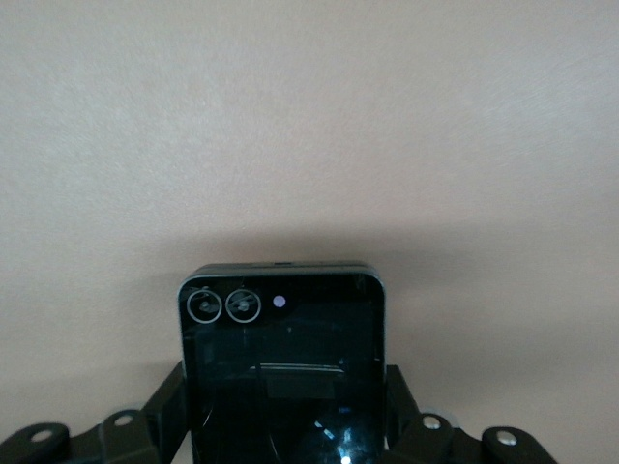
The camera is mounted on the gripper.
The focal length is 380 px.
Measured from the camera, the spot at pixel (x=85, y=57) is 154 mm away.
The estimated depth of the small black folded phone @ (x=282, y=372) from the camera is 129 mm.
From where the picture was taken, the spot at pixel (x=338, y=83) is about 170 mm away.
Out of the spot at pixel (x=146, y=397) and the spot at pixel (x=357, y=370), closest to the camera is the spot at pixel (x=357, y=370).
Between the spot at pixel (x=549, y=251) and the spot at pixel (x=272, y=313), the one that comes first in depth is the spot at pixel (x=272, y=313).
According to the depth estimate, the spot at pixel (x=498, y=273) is 188 mm from the camera.
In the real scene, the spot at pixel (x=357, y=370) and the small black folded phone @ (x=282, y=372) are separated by 26 mm, point to point.
